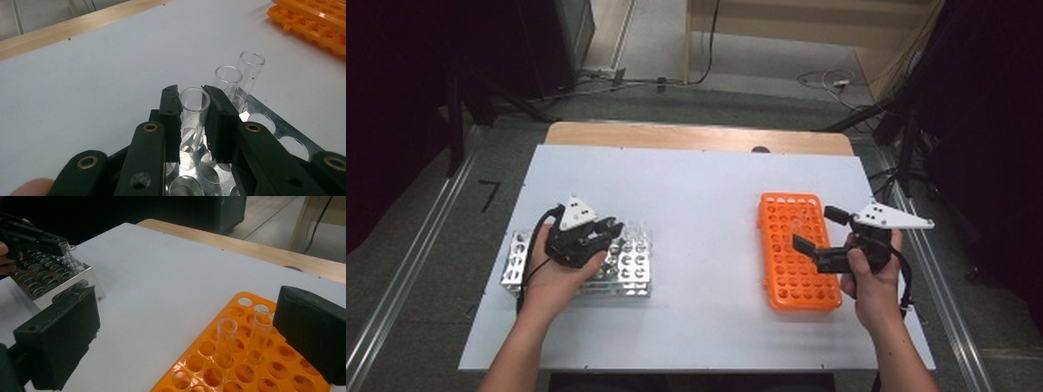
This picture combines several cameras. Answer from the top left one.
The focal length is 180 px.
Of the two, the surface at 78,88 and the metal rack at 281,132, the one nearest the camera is the metal rack at 281,132.
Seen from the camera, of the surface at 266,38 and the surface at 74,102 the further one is the surface at 266,38.
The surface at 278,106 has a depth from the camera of 22.2cm.
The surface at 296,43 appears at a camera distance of 29.6cm.
